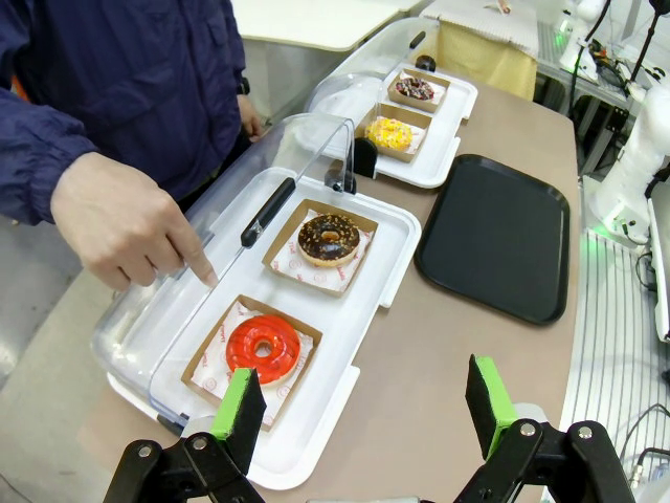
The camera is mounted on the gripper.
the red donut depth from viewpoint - 48.3 centimeters
